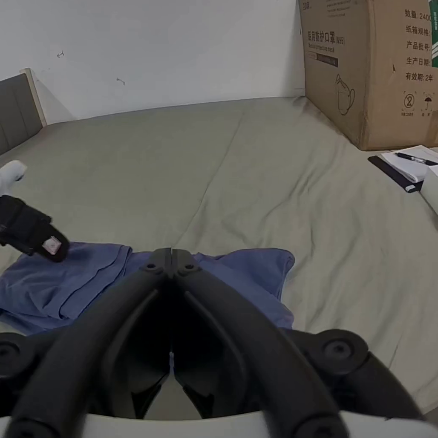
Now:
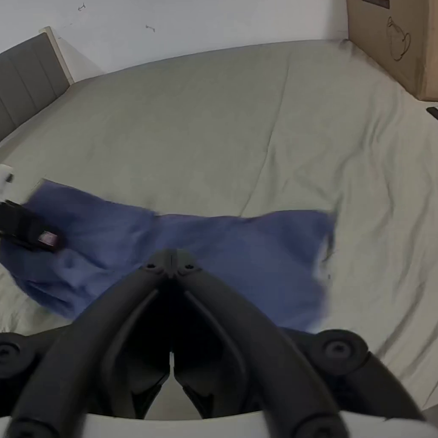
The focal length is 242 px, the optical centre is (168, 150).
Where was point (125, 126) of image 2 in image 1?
[85, 172]
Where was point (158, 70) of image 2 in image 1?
[123, 121]
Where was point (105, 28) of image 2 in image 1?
[79, 76]
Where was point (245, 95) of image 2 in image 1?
[194, 150]
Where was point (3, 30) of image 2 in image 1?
out of view
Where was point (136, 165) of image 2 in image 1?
[88, 207]
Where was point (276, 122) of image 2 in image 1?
[216, 175]
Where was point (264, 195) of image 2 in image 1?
[191, 238]
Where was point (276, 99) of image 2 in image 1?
[221, 154]
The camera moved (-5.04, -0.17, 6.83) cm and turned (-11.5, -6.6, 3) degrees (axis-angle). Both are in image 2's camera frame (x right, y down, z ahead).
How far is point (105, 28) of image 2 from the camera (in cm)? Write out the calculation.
Match in image 1: (79, 76)
Lens distortion: too large to triangulate
Depth by eye ≈ 113.5 cm
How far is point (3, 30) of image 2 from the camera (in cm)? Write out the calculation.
Match in image 1: out of view, so can't triangulate
Depth by eye ≈ 125.8 cm
